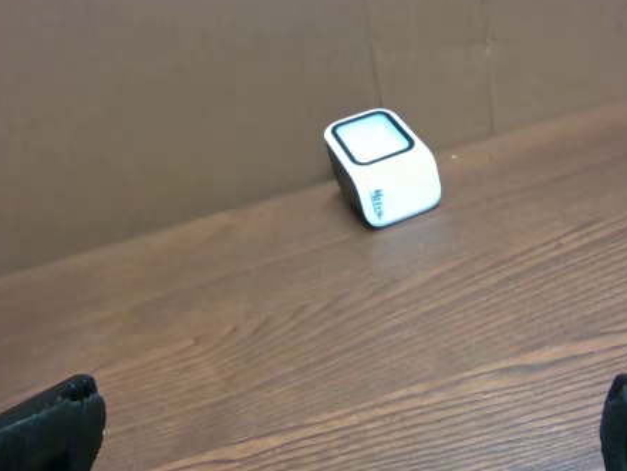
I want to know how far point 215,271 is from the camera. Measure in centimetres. 49.8
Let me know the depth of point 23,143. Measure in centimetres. 59.5
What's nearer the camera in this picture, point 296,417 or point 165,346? point 296,417
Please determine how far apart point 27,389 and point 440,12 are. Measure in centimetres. 59.0
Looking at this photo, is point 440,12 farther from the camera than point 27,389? Yes
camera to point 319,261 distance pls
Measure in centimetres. 46.3
